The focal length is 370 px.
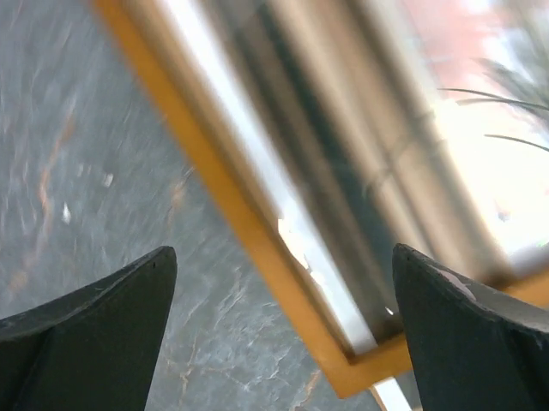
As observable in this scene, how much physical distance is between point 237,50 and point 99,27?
0.341ft

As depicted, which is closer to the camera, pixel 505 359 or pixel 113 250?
pixel 505 359

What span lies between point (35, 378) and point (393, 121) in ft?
0.761

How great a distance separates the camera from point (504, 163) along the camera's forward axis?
0.236 meters

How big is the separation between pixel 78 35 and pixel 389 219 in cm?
26.2

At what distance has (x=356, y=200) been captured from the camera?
0.258 m

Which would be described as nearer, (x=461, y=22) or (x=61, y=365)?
(x=61, y=365)

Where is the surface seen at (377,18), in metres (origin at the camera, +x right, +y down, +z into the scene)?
(0.066, -0.121, 0.236)

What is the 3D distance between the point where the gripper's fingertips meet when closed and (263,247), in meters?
0.123

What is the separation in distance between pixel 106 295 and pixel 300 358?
0.739ft

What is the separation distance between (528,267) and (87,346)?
0.269 metres

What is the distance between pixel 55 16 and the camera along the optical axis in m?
0.276

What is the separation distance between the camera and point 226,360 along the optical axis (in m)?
0.299

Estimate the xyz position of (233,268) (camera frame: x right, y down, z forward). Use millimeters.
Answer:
(-31, 48, 285)

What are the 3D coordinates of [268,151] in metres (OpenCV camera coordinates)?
(-0.004, -0.038, 0.263)

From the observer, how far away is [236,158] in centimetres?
26.7

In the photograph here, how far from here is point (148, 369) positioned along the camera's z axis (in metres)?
0.120

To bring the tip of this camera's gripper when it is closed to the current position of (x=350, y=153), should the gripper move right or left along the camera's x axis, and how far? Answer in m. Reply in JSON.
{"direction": "right", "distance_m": 0.049}

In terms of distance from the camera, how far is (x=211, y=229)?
28.3 cm

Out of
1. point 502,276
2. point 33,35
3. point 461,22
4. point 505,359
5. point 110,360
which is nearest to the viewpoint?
point 505,359

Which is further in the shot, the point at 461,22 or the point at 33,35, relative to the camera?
the point at 33,35

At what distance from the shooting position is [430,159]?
0.244 metres

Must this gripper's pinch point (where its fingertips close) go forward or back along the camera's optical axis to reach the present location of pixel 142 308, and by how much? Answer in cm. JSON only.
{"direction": "back", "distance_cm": 3.4}

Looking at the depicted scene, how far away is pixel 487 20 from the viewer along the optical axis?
0.737ft

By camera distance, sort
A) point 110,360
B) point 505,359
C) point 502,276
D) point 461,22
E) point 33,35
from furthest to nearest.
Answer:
point 33,35, point 502,276, point 461,22, point 110,360, point 505,359

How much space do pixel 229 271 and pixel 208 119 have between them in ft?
0.374

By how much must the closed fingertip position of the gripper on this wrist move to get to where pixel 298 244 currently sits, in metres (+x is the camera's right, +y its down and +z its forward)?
(0.014, 0.009, 0.120)
